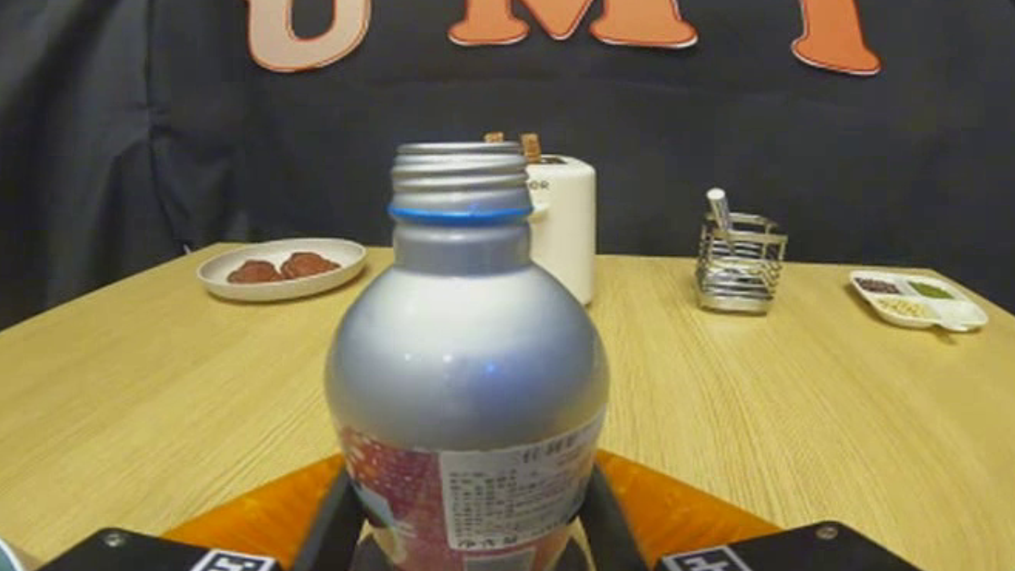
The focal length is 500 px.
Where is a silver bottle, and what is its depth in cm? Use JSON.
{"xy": [466, 361], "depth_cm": 9.6}
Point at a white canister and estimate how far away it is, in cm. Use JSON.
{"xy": [556, 176], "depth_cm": 46.1}
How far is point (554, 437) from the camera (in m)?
0.100
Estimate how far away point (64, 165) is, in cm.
76.7
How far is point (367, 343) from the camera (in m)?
0.104
